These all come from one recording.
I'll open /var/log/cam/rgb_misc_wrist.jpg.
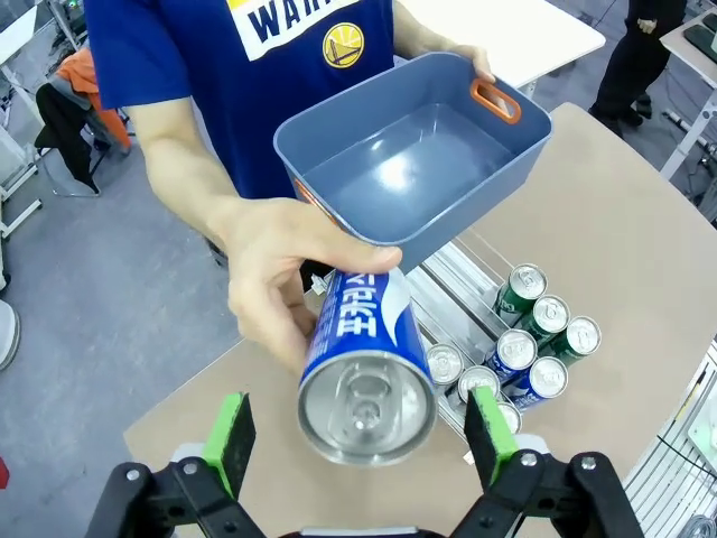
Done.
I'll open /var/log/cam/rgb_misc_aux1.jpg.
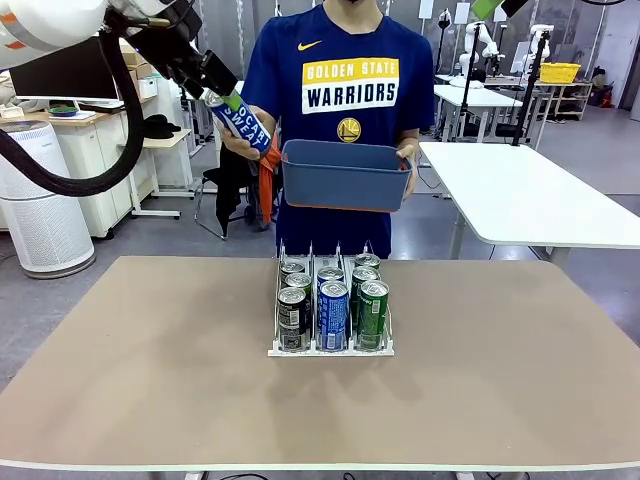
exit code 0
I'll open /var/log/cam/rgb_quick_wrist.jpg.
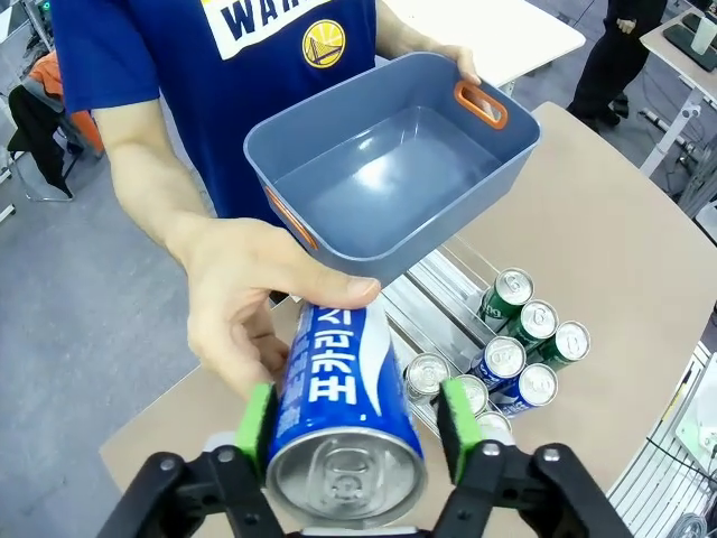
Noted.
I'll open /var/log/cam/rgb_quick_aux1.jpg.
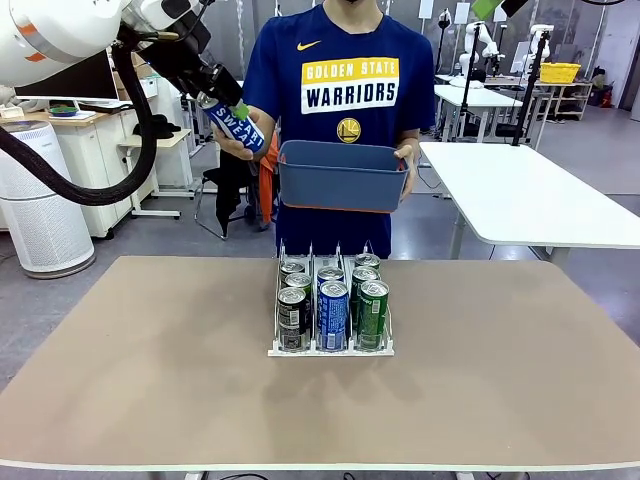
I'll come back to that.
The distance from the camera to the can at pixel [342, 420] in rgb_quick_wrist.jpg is 0.11 m.
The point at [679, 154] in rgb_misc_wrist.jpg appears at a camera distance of 1.34 m.
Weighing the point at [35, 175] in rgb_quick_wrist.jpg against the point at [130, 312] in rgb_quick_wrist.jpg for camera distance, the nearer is the point at [130, 312] in rgb_quick_wrist.jpg.
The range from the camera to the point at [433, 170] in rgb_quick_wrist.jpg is 0.47 m.
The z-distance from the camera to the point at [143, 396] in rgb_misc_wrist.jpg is 1.48 m.
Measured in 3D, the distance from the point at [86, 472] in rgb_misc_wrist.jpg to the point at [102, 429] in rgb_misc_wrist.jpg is 0.23 m.
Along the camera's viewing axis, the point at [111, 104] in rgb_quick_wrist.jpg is 0.33 m out.
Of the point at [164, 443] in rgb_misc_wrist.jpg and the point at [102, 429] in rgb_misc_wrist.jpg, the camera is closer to the point at [164, 443] in rgb_misc_wrist.jpg.
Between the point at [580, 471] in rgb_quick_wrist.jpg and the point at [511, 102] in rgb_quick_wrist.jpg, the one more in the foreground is the point at [580, 471] in rgb_quick_wrist.jpg.
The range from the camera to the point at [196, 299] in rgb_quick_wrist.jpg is 0.21 m.
